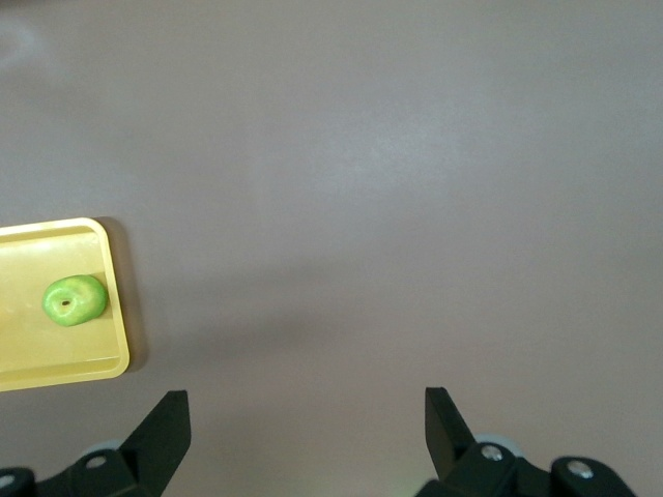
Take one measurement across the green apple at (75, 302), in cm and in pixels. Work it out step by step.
Physical size ≈ 7.1 cm
Edges: (67, 278), (82, 322)
Apparent size = √((82 − 67)² + (322 − 278)²) = 46 px
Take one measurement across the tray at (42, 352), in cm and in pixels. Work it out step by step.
Physical size ≈ 26.6 cm
Edges: (46, 222), (66, 382)
Apparent size = √((66 − 46)² + (382 − 222)²) = 161 px
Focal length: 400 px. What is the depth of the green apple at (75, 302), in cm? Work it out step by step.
Depth = focal length × physical size / apparent size = 400 × 7.1 / 46 = 61.7 cm
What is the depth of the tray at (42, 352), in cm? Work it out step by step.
Depth = focal length × physical size / apparent size = 400 × 26.6 / 161 = 66.1 cm
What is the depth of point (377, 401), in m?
0.688
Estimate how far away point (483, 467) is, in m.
0.098
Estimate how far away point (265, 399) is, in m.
0.688
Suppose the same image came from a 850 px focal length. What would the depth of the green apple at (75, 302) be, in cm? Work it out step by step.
Depth = focal length × physical size / apparent size = 850 × 7.1 / 46 = 131.2 cm
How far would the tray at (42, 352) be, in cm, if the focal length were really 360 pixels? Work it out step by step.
Depth = focal length × physical size / apparent size = 360 × 26.6 / 161 = 59.5 cm
